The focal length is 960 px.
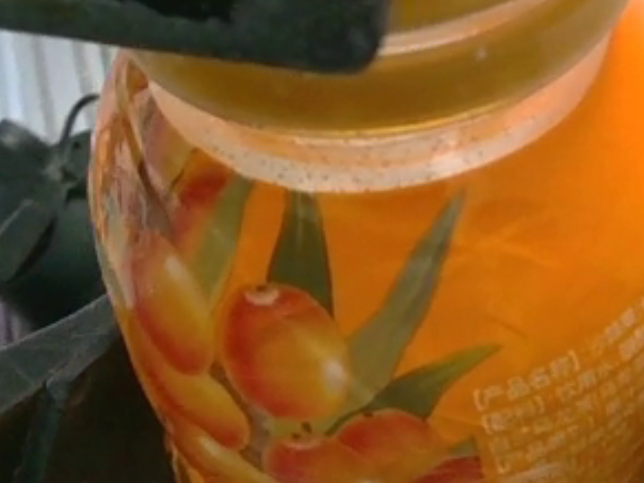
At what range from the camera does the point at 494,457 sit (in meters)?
0.086

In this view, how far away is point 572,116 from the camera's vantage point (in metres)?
0.075

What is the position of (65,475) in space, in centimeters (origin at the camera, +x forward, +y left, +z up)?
(9.5, 2.3, -2.1)

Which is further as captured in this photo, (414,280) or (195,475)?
(195,475)

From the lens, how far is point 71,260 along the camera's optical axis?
1.819 feet

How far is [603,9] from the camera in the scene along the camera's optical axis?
6.4cm

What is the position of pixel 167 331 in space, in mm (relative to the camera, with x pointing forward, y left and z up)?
(86, 13, -7)

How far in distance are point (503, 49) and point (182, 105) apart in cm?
2.5

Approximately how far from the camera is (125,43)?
0.174 ft

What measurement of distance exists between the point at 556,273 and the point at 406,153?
0.71 inches

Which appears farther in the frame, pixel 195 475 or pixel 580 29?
pixel 195 475

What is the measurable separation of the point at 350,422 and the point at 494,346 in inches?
0.55

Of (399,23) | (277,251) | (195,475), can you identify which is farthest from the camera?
(195,475)

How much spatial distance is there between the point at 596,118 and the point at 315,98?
2.6 centimetres

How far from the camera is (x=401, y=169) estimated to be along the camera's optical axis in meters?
0.070

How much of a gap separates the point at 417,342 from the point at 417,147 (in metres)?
0.018

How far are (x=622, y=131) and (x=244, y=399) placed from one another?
0.129 feet

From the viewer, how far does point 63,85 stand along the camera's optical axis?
2.253ft

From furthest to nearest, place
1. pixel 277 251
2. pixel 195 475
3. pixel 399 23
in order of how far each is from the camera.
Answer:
pixel 195 475, pixel 277 251, pixel 399 23

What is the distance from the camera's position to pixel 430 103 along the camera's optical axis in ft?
0.208

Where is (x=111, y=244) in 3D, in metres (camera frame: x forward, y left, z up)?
(0.091, 0.018, 0.000)

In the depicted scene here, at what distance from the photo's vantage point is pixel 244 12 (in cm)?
4.8
